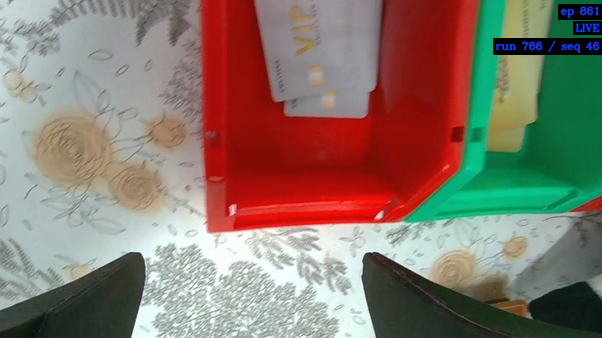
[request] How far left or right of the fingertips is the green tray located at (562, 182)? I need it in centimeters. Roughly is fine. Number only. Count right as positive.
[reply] +19
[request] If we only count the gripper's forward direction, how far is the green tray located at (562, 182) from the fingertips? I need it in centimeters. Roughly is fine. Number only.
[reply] 8
